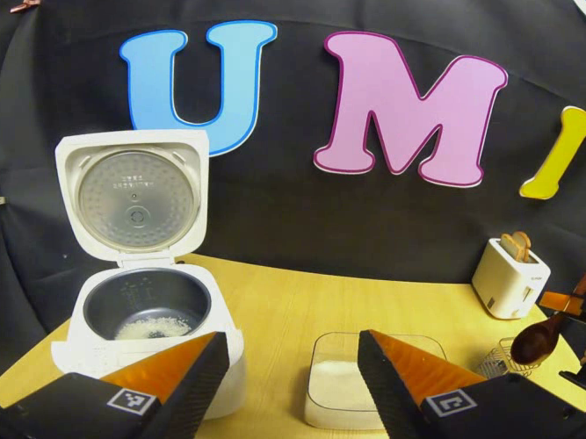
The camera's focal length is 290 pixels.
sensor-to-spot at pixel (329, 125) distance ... 19 inches
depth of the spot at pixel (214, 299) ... 16 inches
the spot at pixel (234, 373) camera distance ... 10 inches
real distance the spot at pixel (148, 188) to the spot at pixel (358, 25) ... 18 inches
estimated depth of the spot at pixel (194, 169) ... 16 inches
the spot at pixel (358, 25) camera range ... 14 inches
